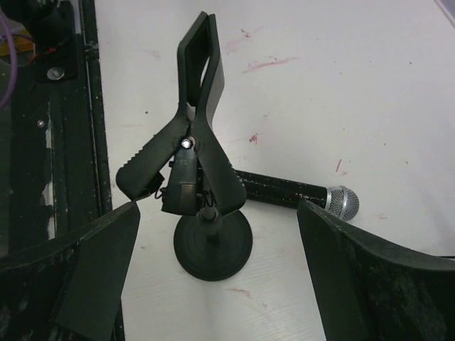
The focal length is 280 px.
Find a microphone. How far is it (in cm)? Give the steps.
Location: (338, 200)
Edge pixels: (293, 208), (298, 182)
Size in the image = √((298 − 293)² + (208 − 182)²) = 26 px
True size ≈ 3.6 cm
Depth = focal length × true size ÷ size in the image = 280 × 3.6 ÷ 26 = 38.8 cm
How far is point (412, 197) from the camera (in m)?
0.42
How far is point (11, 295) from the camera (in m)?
0.06
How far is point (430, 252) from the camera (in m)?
0.39
